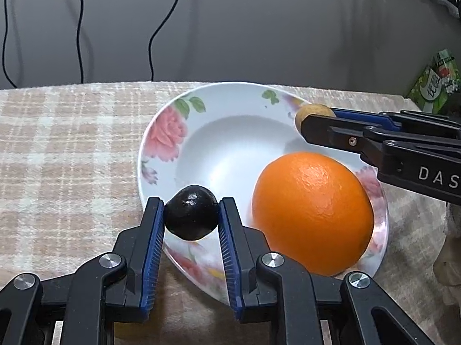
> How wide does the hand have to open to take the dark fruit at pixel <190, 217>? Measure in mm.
Somewhere near 22 millimetres.
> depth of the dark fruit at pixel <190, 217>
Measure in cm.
The dark fruit at pixel <190, 217> sits about 10.7 centimetres away.
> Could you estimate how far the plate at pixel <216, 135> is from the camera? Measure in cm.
It's about 21.3 centimetres away.
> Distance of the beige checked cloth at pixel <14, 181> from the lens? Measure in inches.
6.6 inches.
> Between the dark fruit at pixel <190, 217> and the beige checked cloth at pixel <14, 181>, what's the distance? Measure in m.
It's about 0.135 metres.
